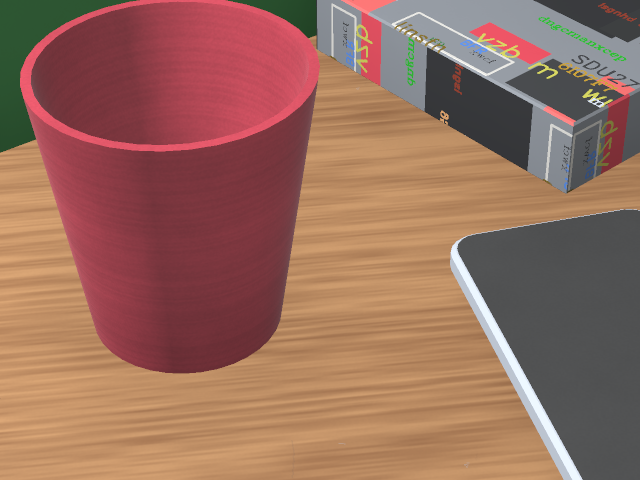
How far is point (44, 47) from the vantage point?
46.1 centimetres

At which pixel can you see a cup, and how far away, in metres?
[176,210], 0.434 metres

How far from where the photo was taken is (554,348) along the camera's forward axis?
47.6 centimetres

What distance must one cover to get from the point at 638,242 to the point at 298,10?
0.182 m

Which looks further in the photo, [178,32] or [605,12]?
[605,12]

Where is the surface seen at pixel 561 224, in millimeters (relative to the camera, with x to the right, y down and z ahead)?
(79, -5, 526)

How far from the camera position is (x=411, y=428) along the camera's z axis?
46.1cm

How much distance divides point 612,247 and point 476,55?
0.096 metres

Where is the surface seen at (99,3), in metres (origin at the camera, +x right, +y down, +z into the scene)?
(-0.078, -0.084, 0.571)

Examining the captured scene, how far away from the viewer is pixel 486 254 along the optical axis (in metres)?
0.513

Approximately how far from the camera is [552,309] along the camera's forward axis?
1.610 feet

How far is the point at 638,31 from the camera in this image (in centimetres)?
58.5

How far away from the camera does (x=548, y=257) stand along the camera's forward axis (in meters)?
0.512

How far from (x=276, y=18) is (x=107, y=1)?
0.388 feet

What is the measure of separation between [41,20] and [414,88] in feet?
0.450

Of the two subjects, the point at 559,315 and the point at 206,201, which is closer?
the point at 206,201

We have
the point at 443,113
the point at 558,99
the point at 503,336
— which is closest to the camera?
the point at 503,336

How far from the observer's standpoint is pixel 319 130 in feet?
1.925
